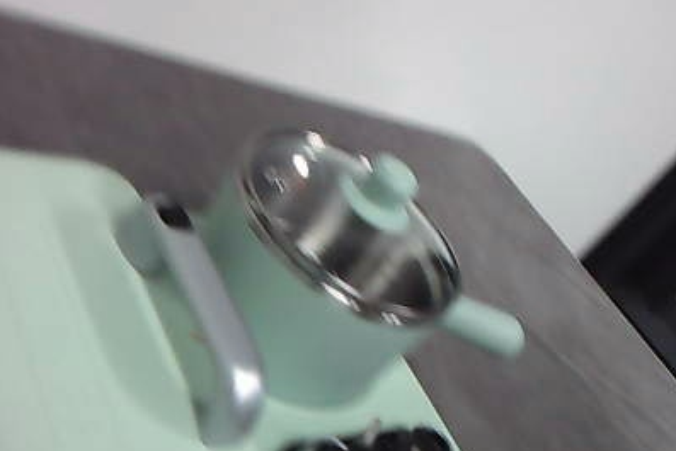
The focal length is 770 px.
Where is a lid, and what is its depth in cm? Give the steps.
Position in the image: (339, 211)
Opposite edges: (251, 155), (458, 288)
Span in pixels = √((458 - 251)² + (288 - 155)²) = 246 px
Real span ≈ 15.0 cm
Distance = focal length × real span / span in pixels = 770 × 15.0 / 246 = 47.0 cm
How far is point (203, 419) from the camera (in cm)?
35.9
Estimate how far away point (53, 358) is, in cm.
33.6
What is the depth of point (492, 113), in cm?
114.5
